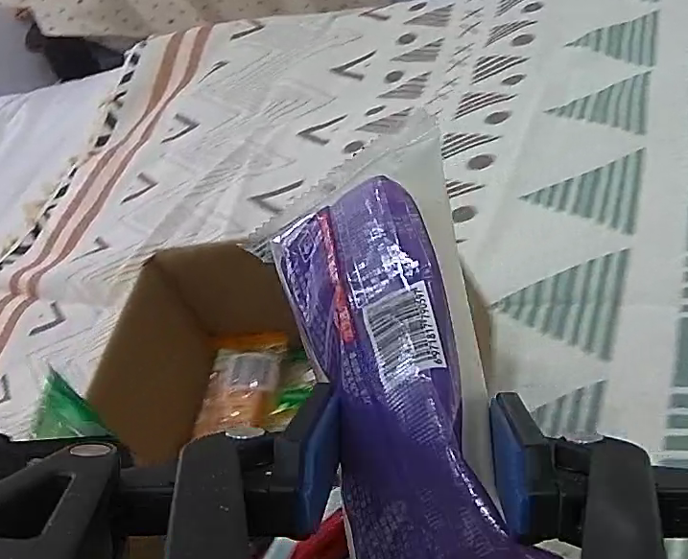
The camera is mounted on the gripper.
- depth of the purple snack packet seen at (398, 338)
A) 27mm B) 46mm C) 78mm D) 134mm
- D)
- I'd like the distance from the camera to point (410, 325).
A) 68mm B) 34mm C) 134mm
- C)
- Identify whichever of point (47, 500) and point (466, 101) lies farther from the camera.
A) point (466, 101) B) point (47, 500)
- A)
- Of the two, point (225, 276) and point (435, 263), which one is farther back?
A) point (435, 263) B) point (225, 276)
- B)
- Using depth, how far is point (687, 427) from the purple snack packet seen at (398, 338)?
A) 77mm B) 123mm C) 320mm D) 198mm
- D)
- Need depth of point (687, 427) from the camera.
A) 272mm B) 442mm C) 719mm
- A)
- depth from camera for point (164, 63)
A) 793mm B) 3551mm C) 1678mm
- A)
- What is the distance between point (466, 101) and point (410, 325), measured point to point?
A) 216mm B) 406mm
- B)
